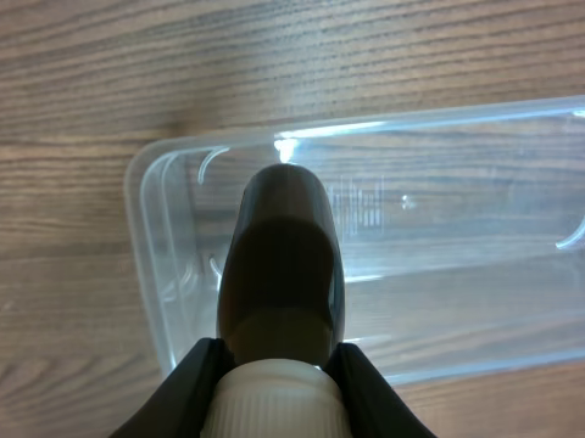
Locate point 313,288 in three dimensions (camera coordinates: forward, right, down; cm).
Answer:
(10.6, 0.6, 1.9)

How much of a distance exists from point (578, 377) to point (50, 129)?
457 mm

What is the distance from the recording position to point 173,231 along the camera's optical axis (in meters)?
0.268

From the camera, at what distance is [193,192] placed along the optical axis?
262 mm

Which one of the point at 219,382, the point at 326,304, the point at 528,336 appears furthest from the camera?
the point at 528,336

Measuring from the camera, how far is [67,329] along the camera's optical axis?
279 mm

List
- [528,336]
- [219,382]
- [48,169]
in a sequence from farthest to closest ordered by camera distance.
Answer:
[528,336] → [48,169] → [219,382]

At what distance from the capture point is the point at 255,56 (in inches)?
9.53

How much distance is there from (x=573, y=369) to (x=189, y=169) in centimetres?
36.0

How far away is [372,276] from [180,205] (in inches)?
5.81

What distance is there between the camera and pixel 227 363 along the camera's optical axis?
3.33 inches

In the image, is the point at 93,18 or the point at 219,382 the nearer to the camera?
the point at 219,382

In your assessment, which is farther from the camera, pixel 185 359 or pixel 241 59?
pixel 241 59

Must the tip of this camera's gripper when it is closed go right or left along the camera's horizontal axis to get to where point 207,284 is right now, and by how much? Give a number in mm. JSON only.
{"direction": "left", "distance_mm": 56}

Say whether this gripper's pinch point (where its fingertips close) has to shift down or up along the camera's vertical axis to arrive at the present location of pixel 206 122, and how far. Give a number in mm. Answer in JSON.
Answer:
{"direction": "up", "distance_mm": 95}

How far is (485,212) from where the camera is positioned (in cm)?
29.2

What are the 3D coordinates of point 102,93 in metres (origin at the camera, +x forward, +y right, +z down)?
(0.237, -0.116, -0.077)

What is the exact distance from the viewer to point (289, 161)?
0.862ft

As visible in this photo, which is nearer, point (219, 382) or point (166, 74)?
point (219, 382)

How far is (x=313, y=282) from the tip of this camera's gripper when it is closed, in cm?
2.3

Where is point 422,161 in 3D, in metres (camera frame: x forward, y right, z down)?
(0.275, 0.089, -0.040)

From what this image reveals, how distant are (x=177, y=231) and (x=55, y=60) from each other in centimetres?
12.7

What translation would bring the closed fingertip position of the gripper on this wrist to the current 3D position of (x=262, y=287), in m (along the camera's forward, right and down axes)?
(0.008, -0.003, -0.016)

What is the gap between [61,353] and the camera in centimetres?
28.4

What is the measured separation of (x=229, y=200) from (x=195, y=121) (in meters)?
0.056

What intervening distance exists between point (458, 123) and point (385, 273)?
0.381 feet

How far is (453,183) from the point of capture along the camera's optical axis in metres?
0.282
